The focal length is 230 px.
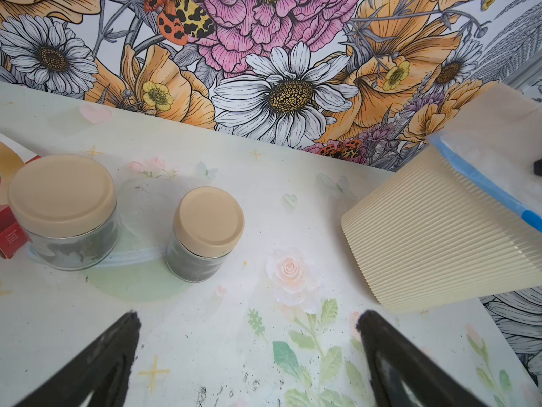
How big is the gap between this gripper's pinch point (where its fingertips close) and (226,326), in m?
0.244

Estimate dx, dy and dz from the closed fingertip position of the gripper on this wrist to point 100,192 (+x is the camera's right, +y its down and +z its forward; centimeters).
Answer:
(-16.7, -5.8, 12.3)

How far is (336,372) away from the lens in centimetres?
34.9

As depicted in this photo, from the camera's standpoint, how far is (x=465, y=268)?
1.110 ft

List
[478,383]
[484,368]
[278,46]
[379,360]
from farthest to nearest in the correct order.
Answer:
[484,368] > [478,383] > [278,46] > [379,360]

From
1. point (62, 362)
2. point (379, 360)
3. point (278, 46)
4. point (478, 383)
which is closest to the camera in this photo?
point (379, 360)

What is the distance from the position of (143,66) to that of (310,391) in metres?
0.554

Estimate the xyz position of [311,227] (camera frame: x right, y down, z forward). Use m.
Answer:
(0.083, 0.047, 0.494)

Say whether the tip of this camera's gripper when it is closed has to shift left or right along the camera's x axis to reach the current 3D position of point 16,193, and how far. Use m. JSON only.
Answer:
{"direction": "left", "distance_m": 0.215}

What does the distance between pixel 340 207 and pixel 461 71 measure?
43.6 centimetres

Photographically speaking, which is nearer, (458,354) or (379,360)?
(379,360)

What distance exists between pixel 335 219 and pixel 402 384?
0.476 m

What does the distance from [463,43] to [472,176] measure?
41.2 cm

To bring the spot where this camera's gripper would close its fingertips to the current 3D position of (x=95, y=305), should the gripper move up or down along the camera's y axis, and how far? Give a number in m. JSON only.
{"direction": "down", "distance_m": 0.063}

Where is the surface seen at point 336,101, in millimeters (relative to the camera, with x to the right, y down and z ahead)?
(158, -233, 564)

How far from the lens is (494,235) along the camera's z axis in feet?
1.013

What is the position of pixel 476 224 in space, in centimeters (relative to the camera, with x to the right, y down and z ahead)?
(26.6, 2.5, 32.0)

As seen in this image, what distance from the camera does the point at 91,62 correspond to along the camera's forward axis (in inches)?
14.47

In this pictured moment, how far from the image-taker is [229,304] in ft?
1.074

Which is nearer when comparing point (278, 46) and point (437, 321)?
point (278, 46)

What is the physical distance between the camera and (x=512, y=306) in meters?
0.643

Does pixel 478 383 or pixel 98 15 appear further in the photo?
pixel 478 383

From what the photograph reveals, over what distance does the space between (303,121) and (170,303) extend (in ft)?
1.572

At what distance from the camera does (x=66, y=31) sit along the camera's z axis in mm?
328

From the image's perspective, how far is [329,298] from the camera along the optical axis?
1.360ft

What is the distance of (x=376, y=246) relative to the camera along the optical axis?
427 millimetres

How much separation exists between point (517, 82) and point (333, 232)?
63.6cm
